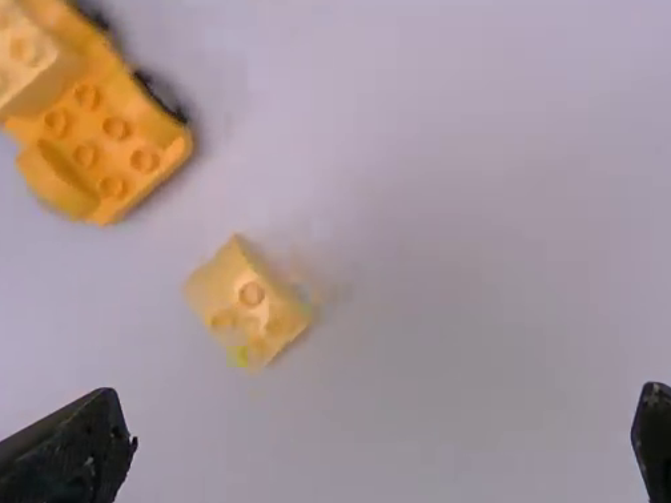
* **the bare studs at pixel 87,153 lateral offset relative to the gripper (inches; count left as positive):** +4.3
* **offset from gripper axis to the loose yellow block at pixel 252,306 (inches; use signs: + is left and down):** [+1.9, +1.7]
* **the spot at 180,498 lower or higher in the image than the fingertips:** lower
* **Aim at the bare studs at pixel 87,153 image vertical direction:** up
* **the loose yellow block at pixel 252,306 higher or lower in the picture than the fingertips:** higher
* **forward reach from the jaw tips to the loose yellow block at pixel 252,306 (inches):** 3.7
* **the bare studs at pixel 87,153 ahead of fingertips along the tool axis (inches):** 4.6
